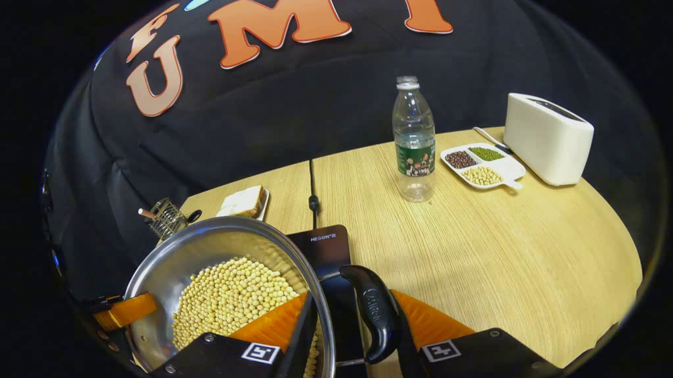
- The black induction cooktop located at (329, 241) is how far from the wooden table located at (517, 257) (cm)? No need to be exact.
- Roughly 25 centimeters
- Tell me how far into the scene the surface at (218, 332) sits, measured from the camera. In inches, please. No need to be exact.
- Roughly 6 inches
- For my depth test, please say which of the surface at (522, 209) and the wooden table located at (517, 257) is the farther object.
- The surface at (522, 209)
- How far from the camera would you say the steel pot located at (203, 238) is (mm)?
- Roughly 216 millimeters
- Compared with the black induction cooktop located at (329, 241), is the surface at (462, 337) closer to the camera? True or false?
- True
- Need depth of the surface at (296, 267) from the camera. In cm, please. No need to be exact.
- Roughly 15 centimeters
